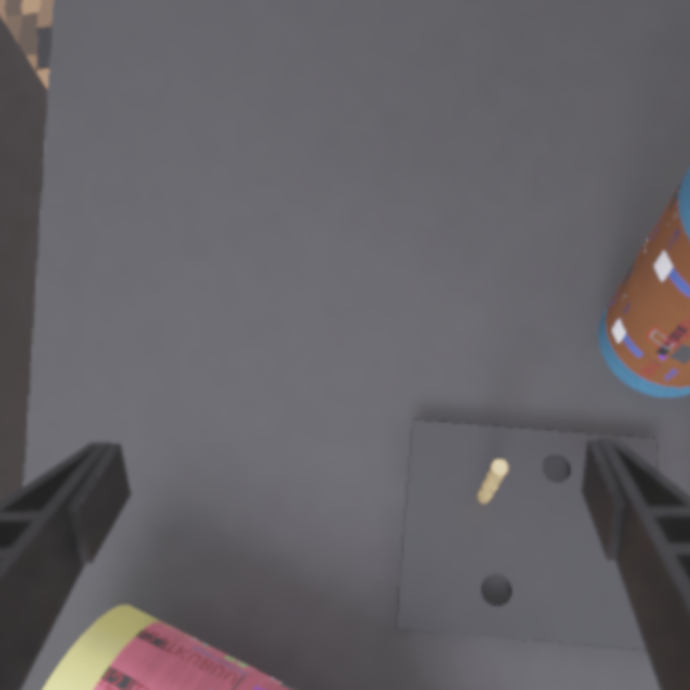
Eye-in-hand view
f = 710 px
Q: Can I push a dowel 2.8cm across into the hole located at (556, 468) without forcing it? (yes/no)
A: no
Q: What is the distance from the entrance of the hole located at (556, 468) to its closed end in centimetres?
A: 0.7cm
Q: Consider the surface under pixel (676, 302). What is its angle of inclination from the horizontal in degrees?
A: 90°
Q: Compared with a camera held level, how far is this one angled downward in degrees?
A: 67°
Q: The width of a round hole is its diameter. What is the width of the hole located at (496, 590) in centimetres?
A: 1.3cm
